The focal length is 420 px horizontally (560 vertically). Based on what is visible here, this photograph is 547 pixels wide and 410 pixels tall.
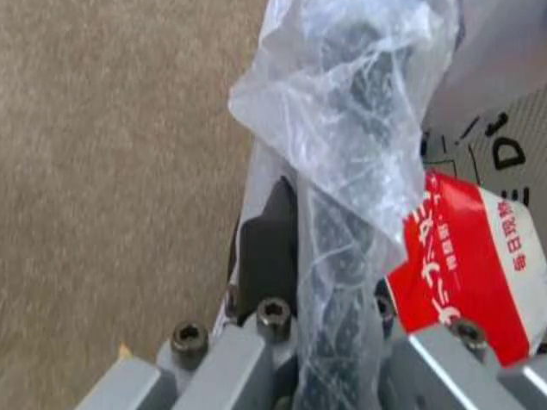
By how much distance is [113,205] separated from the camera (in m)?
0.39

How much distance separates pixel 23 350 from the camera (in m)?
0.33

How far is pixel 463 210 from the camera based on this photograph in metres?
0.24

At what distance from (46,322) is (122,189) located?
0.368 ft

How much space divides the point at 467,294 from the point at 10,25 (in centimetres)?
44.8

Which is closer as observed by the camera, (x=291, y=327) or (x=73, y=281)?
(x=291, y=327)

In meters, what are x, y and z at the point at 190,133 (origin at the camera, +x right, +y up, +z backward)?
(-0.088, 0.057, -0.445)

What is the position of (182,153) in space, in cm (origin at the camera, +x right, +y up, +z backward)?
(-9.5, 4.0, -43.4)

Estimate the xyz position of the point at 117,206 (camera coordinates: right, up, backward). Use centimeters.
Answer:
(-14.8, -0.1, -39.3)

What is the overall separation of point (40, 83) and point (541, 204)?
1.387 feet

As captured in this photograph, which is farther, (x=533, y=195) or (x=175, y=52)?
(x=175, y=52)

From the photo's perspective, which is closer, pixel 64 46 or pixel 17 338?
pixel 17 338

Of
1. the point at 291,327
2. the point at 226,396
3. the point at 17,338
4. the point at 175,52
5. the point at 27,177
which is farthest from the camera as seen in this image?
the point at 175,52

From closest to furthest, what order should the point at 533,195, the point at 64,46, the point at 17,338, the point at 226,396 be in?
the point at 226,396, the point at 533,195, the point at 17,338, the point at 64,46

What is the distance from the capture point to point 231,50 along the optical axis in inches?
19.68

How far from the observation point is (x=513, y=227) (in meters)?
0.24

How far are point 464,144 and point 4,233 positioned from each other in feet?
1.19

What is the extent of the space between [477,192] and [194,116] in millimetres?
299

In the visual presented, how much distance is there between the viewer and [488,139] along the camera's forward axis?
245 millimetres

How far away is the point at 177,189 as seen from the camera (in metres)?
0.42

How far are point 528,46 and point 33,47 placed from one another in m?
0.43

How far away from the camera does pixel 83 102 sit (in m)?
0.41

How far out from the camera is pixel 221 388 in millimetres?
78
